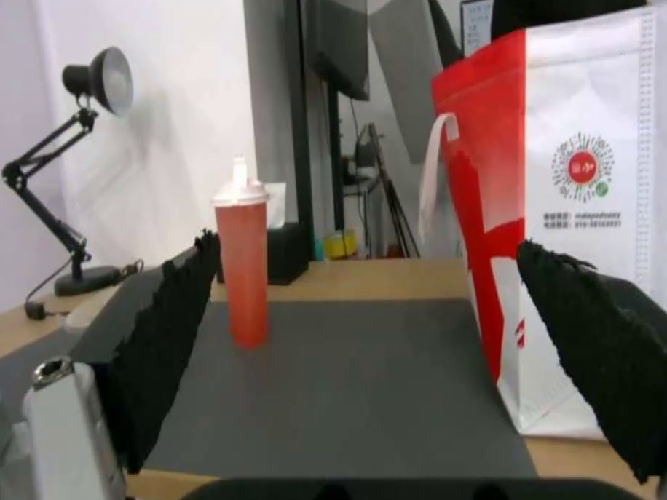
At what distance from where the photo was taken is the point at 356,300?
27.59 inches

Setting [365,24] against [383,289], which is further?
[365,24]

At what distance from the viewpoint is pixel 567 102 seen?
1.016 feet

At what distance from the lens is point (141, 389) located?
76 mm

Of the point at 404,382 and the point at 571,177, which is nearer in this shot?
the point at 571,177

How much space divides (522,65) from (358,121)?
9.840ft

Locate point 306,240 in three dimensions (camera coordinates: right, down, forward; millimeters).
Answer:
(-70, -19, 919)

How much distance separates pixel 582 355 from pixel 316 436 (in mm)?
324

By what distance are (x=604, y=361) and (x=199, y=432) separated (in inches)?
15.82

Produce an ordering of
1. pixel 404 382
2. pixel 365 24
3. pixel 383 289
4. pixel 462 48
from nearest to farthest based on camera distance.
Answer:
1. pixel 404 382
2. pixel 383 289
3. pixel 365 24
4. pixel 462 48

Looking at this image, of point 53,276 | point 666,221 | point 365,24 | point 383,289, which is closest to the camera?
point 666,221

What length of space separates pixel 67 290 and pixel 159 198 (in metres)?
0.311

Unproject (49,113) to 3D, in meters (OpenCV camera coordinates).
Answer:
(-0.931, -0.338, 1.161)

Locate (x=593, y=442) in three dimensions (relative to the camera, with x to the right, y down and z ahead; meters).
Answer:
(0.253, 0.140, 0.337)

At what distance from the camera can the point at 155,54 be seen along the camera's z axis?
1041 mm

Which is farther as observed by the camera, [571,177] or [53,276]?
[53,276]

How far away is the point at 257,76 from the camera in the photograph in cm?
103.1

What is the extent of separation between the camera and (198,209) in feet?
3.530

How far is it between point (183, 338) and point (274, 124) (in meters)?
1.099

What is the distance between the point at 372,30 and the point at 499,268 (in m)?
1.950

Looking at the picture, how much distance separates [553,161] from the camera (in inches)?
12.40

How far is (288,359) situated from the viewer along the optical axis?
51.9cm

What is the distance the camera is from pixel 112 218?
45.35 inches
